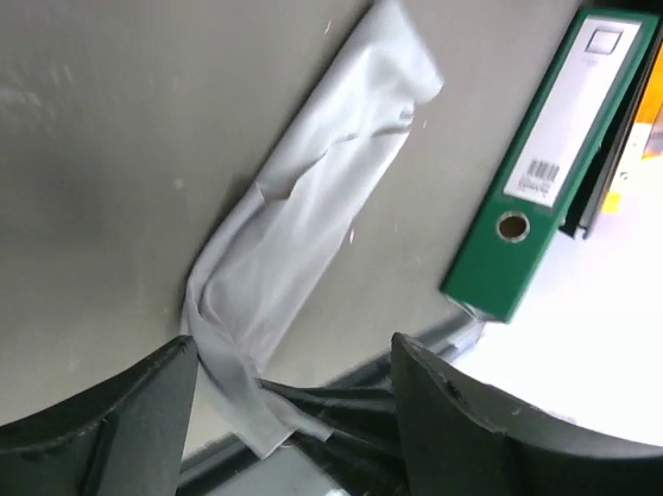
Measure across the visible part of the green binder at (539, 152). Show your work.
True size ≈ 7.5 cm
Edge pixels: (513, 139), (584, 174)
Size in the image = √((584 - 513)² + (174 - 139)²) = 79 px
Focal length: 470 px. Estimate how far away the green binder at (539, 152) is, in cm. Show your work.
Depth = focal length × true size / size in the image = 470 × 7.5 / 79 = 44.6 cm
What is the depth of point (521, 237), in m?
0.45
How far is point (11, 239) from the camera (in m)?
0.13
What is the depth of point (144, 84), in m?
0.14
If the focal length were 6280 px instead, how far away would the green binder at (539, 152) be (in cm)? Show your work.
Depth = focal length × true size / size in the image = 6280 × 7.5 / 79 = 596.2 cm
